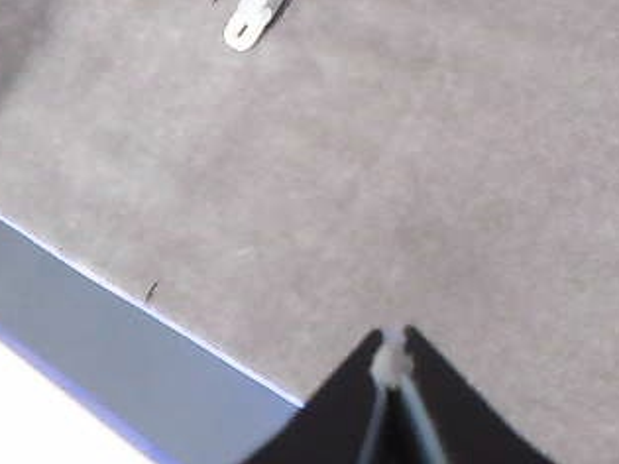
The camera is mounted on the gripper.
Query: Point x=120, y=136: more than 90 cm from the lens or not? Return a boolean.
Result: False
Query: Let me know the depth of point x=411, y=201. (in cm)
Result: Depth: 37 cm.
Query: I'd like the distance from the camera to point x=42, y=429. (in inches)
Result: 17 in or so.
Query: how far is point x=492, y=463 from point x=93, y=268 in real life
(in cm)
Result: Close to 37 cm.
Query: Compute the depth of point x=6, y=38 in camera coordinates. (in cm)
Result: I'd say 55 cm.
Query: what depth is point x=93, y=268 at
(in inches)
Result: Approximately 17 in.
